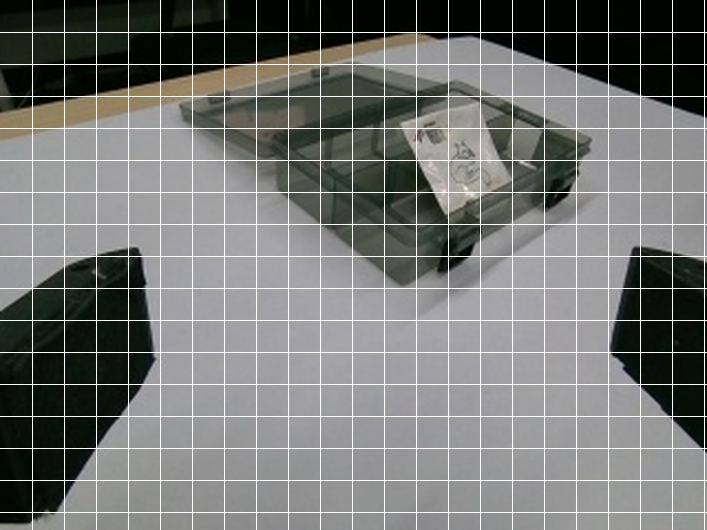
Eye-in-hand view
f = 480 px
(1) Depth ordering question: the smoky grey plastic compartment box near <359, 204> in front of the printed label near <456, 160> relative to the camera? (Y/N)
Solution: Y.
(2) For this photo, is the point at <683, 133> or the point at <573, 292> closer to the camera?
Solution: point at <573, 292>
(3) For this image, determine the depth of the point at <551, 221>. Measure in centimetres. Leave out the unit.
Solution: 34.0
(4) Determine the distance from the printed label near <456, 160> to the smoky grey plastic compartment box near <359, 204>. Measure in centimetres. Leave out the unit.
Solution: 9.6
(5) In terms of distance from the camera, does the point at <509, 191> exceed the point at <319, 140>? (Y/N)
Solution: N.
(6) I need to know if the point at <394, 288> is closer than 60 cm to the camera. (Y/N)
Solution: Y.
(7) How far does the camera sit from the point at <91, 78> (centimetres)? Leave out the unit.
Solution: 175.4
